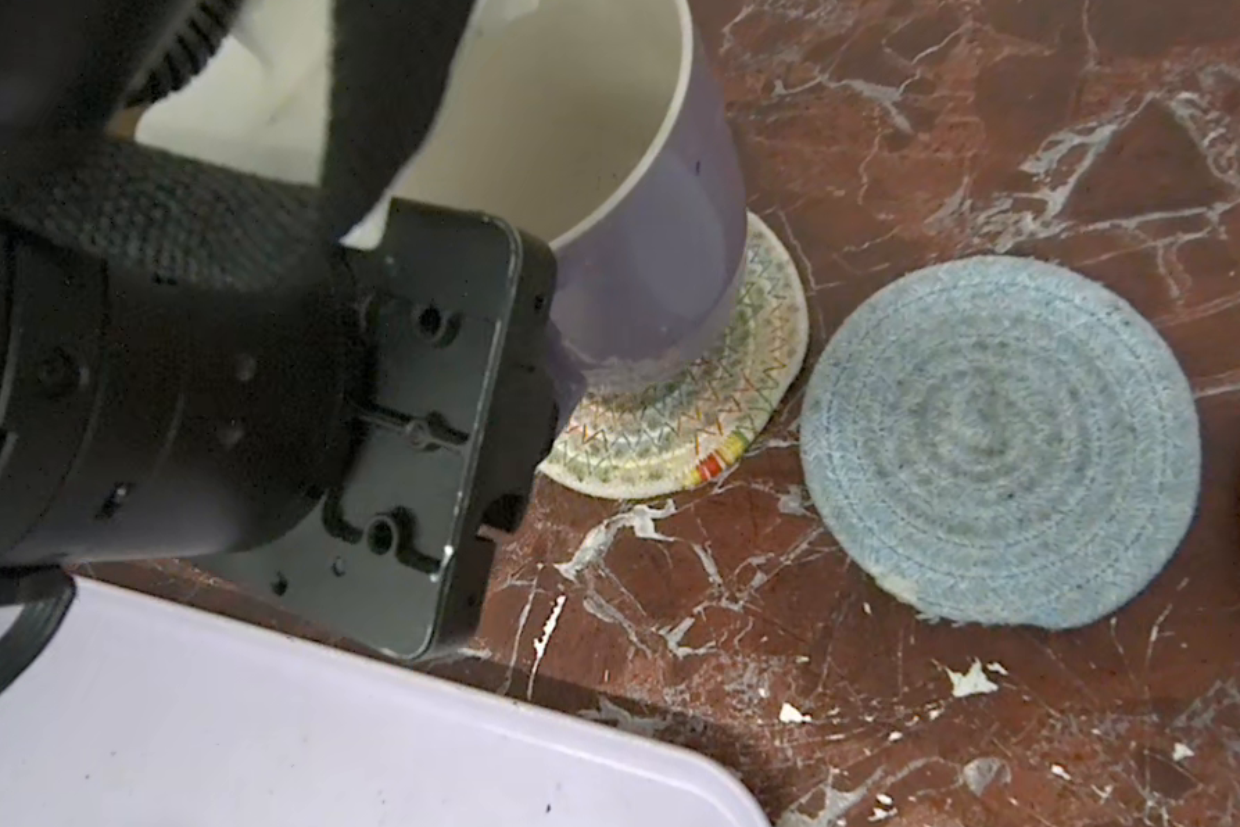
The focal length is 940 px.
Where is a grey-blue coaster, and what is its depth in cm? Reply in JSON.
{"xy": [1000, 421], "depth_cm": 27.2}
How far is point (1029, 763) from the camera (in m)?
0.249
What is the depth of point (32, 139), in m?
0.077
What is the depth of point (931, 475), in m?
0.273
